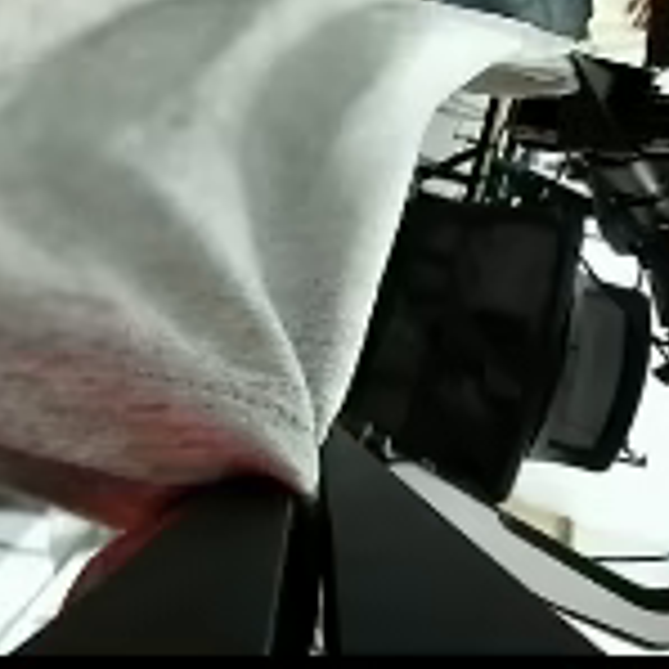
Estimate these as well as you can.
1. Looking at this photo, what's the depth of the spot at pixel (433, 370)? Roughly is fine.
182 cm
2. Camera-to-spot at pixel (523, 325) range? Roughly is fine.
178 cm
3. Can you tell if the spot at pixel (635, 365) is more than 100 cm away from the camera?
Yep
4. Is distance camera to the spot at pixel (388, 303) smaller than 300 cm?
Yep
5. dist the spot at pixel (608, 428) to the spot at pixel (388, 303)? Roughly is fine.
42 cm
